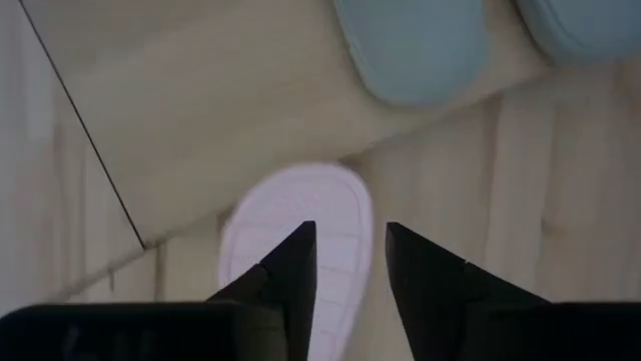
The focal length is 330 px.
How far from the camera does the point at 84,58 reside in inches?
8.32

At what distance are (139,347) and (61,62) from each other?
251 mm

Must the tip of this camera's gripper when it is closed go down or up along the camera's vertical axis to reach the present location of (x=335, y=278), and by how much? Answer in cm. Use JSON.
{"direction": "down", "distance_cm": 4.1}

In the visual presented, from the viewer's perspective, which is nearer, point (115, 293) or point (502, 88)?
point (502, 88)

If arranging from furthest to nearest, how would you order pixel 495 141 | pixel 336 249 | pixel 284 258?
1. pixel 495 141
2. pixel 336 249
3. pixel 284 258

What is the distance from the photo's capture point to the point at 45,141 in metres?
0.258

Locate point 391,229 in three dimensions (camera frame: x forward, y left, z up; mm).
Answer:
(102, -21, -14)

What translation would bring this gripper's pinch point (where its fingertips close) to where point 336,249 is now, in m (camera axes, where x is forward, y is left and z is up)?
(0.093, 0.002, -0.022)

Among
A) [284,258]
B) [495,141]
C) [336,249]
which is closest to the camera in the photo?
[284,258]

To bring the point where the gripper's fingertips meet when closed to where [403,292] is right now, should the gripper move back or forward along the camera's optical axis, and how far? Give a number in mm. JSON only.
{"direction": "back", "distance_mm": 20}

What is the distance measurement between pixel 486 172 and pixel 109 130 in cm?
28.8

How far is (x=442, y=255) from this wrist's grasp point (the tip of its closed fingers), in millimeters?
36

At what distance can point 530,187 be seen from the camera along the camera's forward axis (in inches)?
10.83

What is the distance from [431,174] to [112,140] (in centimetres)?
23.9

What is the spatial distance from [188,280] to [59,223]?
0.380ft

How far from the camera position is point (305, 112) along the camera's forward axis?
220 mm

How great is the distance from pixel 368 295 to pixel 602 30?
0.246 metres

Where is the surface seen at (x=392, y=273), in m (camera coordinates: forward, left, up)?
(0.099, -0.021, -0.027)

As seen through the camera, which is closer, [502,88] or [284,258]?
[284,258]

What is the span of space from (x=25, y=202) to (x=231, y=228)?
19.5cm

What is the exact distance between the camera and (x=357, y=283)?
0.673 feet

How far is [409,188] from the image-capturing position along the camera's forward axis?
10.65 inches

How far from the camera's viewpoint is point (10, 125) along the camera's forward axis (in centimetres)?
25.6

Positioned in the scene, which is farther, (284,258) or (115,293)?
(115,293)

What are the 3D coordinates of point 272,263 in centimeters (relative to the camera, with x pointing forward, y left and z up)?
(7.4, 1.1, -1.8)

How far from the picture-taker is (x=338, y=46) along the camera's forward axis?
218 millimetres

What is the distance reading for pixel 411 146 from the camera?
0.266m
